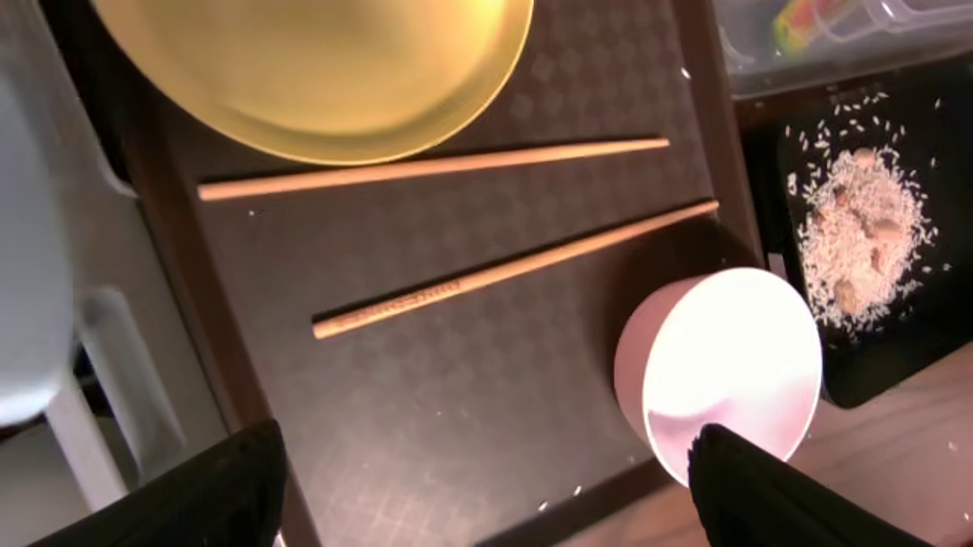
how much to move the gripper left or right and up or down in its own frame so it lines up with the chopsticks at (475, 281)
left by 0.007 meters / down by 0.043 meters
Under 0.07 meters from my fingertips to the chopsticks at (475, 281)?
no
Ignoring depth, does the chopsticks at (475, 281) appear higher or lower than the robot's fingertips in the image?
higher
